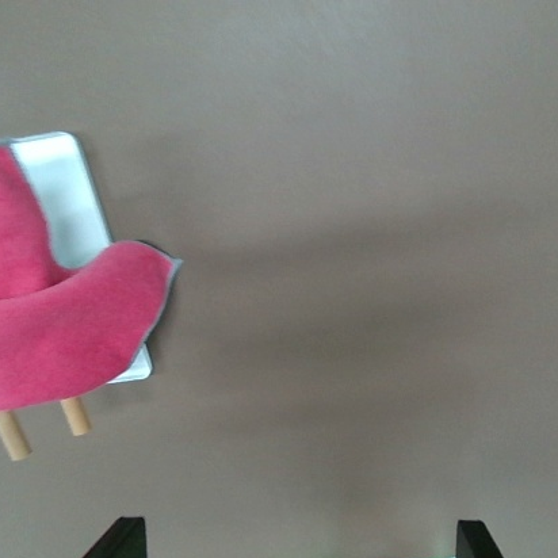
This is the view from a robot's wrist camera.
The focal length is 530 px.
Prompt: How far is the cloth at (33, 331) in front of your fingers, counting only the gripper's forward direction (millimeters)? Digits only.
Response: 240

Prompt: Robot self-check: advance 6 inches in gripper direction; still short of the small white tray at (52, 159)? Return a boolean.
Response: True

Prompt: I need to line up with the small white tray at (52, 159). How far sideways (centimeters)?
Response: 24.3 to the left

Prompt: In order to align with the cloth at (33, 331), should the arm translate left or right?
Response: left

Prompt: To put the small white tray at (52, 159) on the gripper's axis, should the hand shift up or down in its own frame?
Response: up

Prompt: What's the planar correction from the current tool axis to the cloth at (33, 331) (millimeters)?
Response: 223 to the left, 41 up

